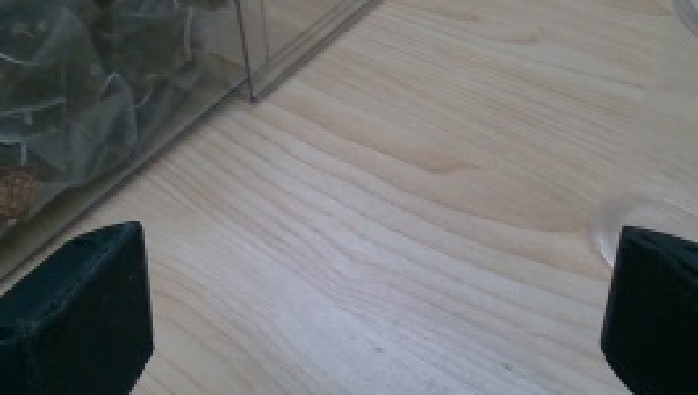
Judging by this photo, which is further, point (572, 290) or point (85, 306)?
point (572, 290)

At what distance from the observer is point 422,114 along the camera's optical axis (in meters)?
0.256

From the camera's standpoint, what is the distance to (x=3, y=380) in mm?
61

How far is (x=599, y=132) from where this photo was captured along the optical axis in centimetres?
24.9

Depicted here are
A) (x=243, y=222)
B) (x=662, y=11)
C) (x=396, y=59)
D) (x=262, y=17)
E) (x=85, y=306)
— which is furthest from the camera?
(x=662, y=11)

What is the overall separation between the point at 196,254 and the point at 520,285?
11.5cm

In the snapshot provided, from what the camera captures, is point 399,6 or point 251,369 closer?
point 251,369

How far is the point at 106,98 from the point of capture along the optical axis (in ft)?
0.659

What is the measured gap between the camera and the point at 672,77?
151 mm

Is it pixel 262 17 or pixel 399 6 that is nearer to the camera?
pixel 262 17

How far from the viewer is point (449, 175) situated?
0.232 m

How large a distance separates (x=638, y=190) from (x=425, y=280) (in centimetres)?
7.2

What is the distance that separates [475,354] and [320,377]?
0.164ft

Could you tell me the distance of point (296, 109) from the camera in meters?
0.258

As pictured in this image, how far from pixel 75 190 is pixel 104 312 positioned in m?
0.143

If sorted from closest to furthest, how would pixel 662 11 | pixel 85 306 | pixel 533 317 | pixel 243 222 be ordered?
pixel 85 306 < pixel 533 317 < pixel 243 222 < pixel 662 11

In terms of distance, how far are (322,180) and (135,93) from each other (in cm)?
7.8

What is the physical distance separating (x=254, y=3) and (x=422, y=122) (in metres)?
0.085

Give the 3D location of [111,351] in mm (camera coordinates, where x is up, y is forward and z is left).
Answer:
(-22, 80, 34)

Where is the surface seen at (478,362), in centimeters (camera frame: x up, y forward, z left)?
(-5.2, 17.9, -4.1)

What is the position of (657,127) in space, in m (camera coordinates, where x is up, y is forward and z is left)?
(0.019, 0.161, -0.084)

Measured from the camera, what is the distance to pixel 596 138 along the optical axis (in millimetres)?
247

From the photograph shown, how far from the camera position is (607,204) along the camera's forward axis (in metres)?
0.203
